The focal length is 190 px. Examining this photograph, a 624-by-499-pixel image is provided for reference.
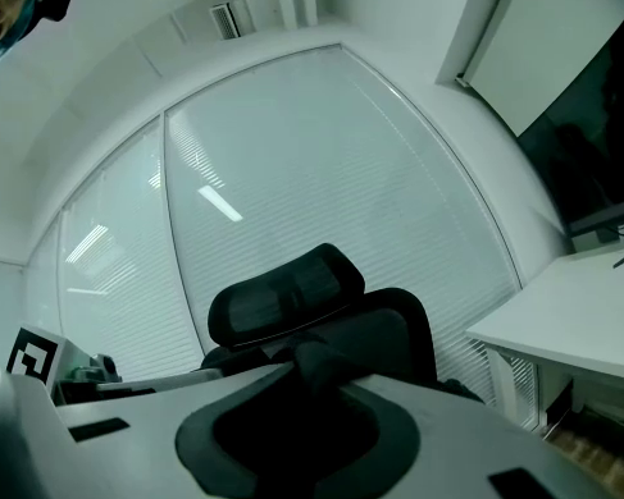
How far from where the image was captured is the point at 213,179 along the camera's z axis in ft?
2.402

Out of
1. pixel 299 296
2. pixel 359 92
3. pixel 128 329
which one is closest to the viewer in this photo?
pixel 299 296

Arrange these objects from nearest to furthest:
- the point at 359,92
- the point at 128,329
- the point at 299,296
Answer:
the point at 299,296 → the point at 128,329 → the point at 359,92

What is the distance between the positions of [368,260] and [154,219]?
2.933ft

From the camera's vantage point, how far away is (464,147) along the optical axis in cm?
68.0

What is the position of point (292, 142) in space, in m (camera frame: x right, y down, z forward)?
(-0.075, -0.444, 0.750)

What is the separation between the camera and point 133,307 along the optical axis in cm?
60.3

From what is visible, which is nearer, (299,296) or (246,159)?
(299,296)

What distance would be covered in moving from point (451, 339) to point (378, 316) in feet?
1.318

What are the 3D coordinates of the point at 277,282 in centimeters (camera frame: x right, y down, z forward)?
(-8.3, 7.8, 45.3)

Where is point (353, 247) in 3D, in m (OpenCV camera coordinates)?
(0.134, -0.007, 0.627)

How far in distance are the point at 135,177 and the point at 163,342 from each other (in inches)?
34.84

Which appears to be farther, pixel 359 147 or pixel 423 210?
pixel 359 147

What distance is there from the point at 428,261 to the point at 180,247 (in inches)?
35.87

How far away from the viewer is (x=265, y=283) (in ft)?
1.515

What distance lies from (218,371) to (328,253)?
0.310 metres

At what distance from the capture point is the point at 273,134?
77.0cm

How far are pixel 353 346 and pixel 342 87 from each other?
44.26 inches

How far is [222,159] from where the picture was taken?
2.483ft

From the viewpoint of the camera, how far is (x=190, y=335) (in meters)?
0.565

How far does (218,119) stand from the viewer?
833 mm

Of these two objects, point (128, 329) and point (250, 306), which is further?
point (128, 329)

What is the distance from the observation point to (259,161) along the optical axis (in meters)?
0.736
